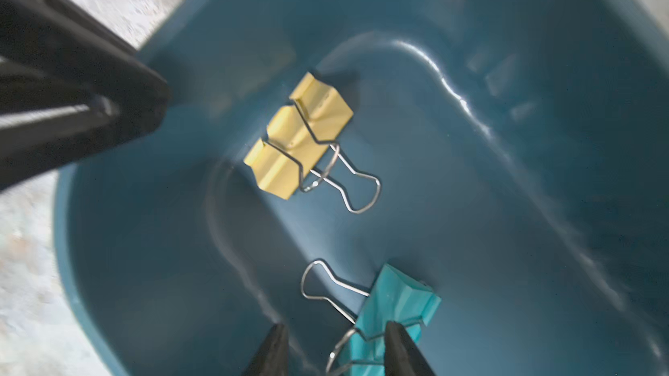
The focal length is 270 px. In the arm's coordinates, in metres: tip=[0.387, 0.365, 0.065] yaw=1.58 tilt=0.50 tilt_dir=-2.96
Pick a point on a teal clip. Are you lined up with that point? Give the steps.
Teal clip: at (400, 300)
Spot straight below the gripper: (345, 291)
Gap right in the picture ≈ 0.025 m
Gap up in the picture ≈ 0.001 m
Picture right, in the arm's axes = (cos(yaw), sin(yaw)) = (cos(1.58), sin(1.58)) = (-0.009, 1.000)
Picture up, in the arm's axes = (-sin(yaw), cos(yaw)) = (-1.000, -0.009)
Move = gap right · picture right + gap up · picture up = 0.025 · (-0.009, 1.000) + 0.001 · (-1.000, -0.009) = (-0.001, 0.025) m
Target = tip + move = (0.387, 0.365) + (-0.001, 0.025) = (0.386, 0.390) m
Distance to move = √((-0.001)² + 0.025²) = 0.025 m
Lined up (within 0.02 m)? 0.025 ≥ 0.02, so no
